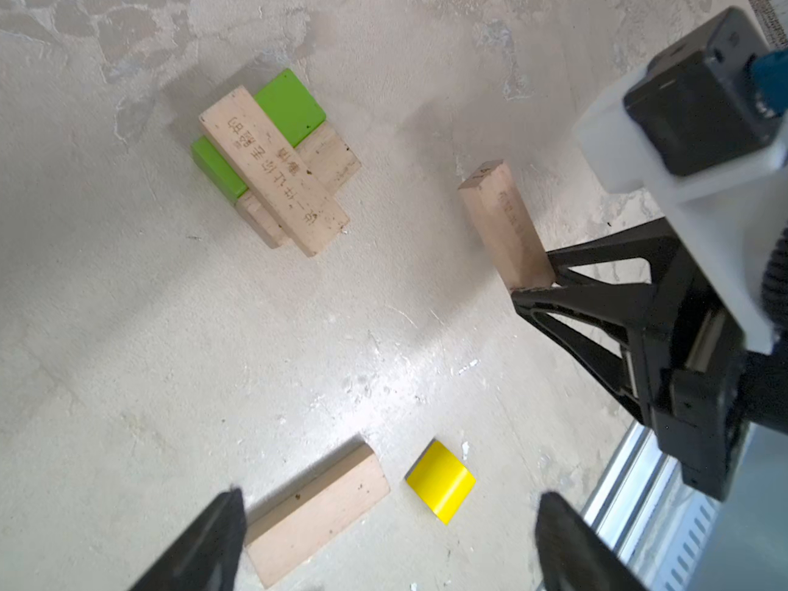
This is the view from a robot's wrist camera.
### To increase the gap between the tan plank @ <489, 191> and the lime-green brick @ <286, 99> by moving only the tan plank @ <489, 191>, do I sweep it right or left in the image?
right

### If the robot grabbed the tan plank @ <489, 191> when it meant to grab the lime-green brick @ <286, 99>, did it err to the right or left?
right

